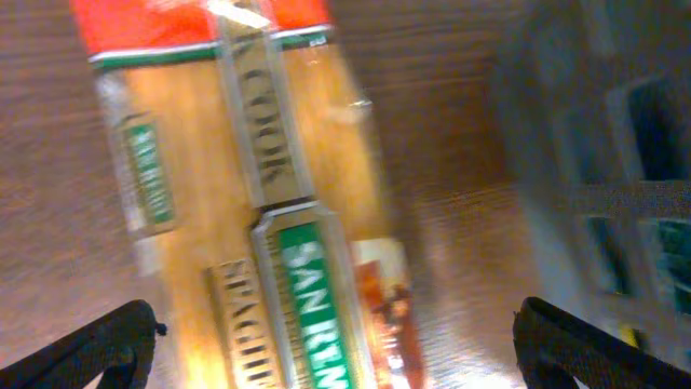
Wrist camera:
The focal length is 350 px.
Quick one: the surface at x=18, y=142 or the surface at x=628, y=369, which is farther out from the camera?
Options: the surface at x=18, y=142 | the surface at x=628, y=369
the surface at x=18, y=142
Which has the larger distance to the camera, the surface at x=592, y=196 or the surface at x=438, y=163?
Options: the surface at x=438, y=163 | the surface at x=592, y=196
the surface at x=438, y=163
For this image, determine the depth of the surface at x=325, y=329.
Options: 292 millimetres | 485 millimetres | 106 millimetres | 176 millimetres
106 millimetres
